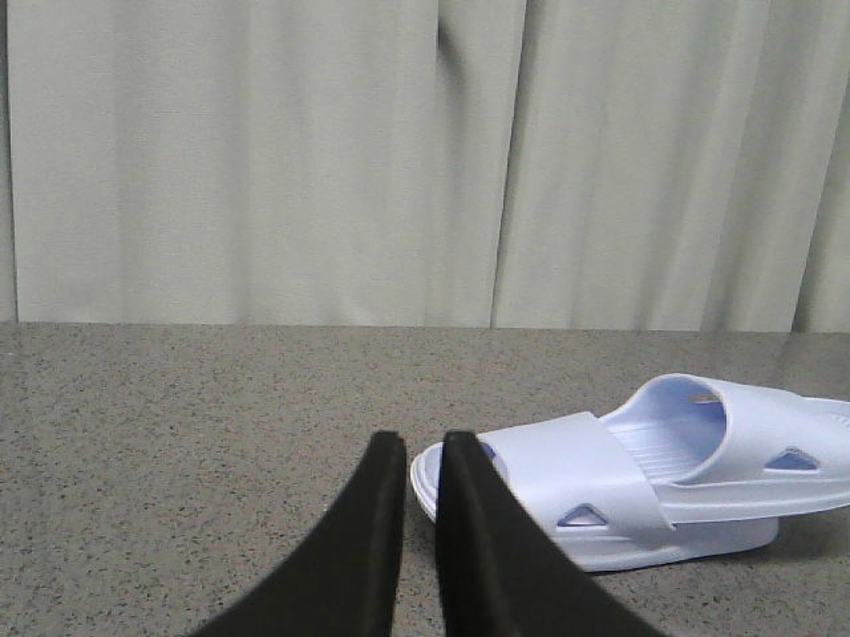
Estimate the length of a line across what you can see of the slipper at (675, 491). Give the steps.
Physical size ≈ 10.9 cm
Edges: (657, 379), (686, 558)
Size in pixels = √((686 − 657)² + (558 − 379)²) = 181 px
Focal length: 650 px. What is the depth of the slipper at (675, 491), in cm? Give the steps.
Distance from the camera = focal length × physical size / size in pixels = 650 × 10.9 / 181 = 39.1 cm
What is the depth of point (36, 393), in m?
0.469
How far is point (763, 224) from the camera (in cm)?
74.8
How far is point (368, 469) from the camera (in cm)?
9.6
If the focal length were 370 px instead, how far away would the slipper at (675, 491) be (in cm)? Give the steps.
Distance from the camera = focal length × physical size / size in pixels = 370 × 10.9 / 181 = 22.3 cm
